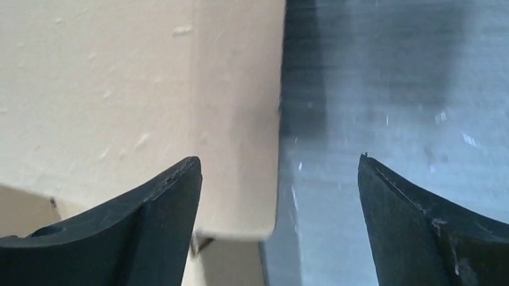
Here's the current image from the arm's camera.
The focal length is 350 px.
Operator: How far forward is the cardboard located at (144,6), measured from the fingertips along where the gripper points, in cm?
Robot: roughly 10 centimetres
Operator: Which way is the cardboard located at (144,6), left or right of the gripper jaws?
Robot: left
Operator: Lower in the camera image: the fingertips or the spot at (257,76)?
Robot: the fingertips
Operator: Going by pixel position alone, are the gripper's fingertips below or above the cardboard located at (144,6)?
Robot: below
